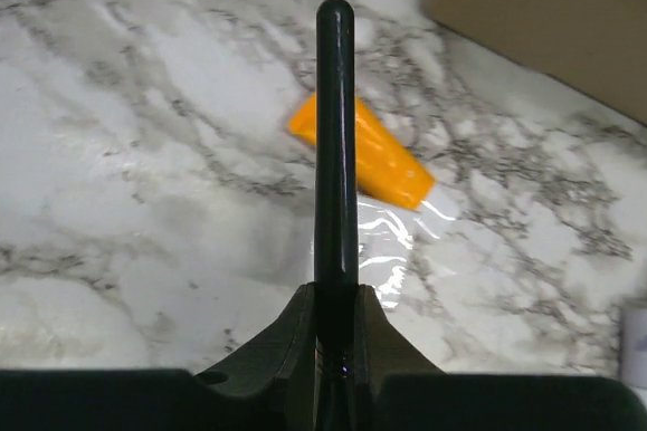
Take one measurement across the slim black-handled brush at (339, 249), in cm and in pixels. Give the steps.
Physical size ~ 1.3 cm
Edges: (314, 249), (357, 249)
Size in pixels = 357 - 314 = 43 px
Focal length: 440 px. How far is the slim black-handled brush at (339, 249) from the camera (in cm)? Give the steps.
Depth = focal length * physical size / size in pixels = 440 * 1.3 / 43 = 13.3 cm
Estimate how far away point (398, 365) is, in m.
0.081
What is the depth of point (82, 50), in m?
0.215
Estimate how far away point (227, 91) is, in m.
0.243
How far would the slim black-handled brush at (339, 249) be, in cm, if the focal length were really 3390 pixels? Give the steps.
Depth = focal length * physical size / size in pixels = 3390 * 1.3 / 43 = 102.5 cm
